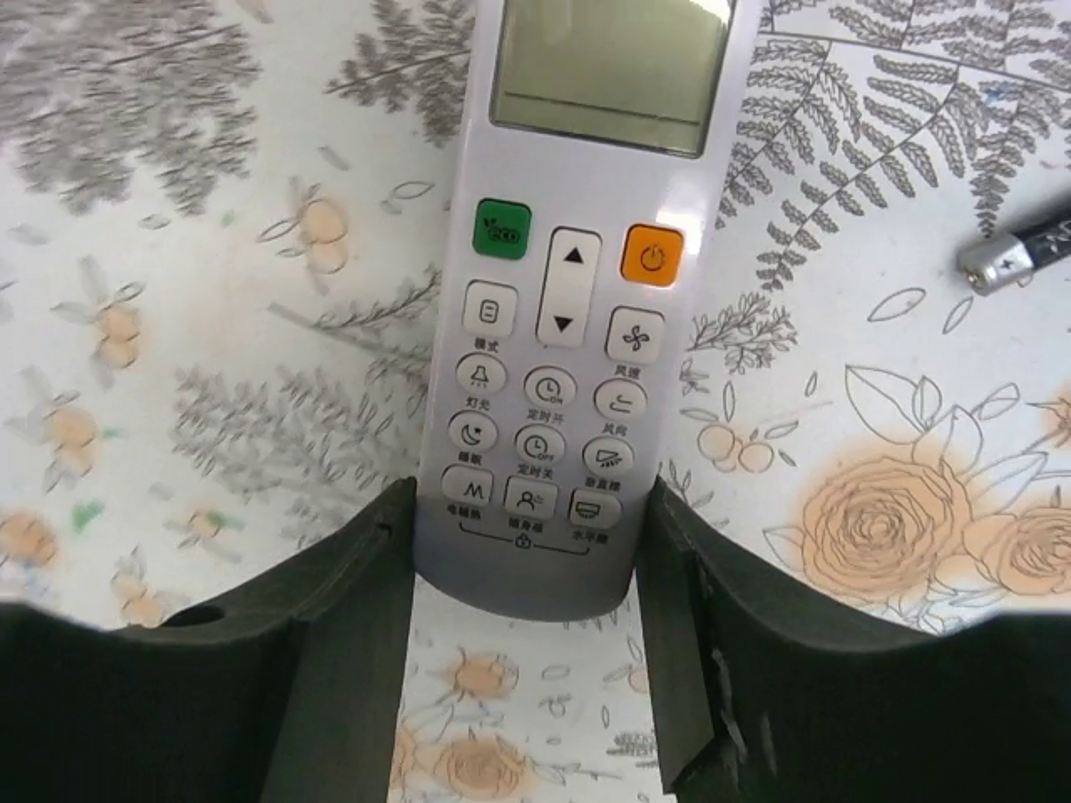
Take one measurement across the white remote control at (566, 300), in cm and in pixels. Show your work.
True span ≈ 4.4 cm
Edge pixels: (443, 284), (690, 316)
Apparent span = √((690 − 443)² + (316 − 284)²) = 249 px
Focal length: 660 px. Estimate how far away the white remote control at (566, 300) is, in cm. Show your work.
Depth = focal length × true span / apparent span = 660 × 4.4 / 249 = 11.7 cm
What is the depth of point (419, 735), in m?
0.205
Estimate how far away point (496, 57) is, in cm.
10.6
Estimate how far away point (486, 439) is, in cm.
12.6
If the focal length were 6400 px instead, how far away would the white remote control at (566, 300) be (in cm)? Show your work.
Depth = focal length × true span / apparent span = 6400 × 4.4 / 249 = 113.1 cm
